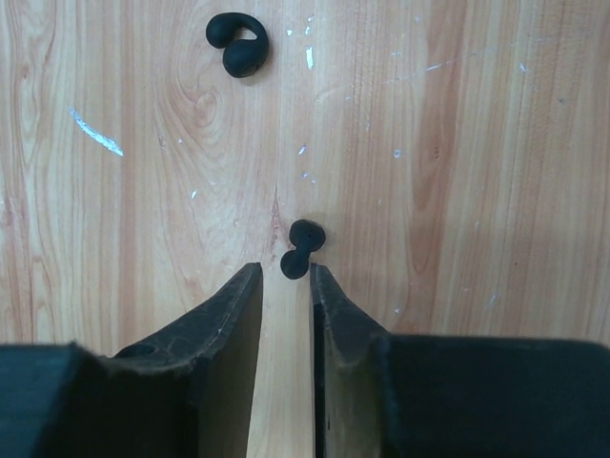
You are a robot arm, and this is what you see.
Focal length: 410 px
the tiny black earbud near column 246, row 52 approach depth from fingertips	7.6 cm
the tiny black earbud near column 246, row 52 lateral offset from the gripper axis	1.5 cm left
